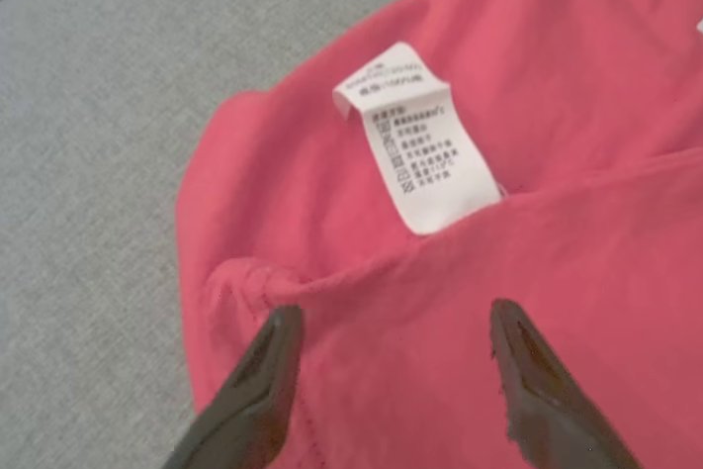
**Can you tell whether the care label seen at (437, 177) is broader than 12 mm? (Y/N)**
Y

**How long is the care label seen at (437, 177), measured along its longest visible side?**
My estimate is 47 mm.

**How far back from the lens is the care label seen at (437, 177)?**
That's 121 mm.

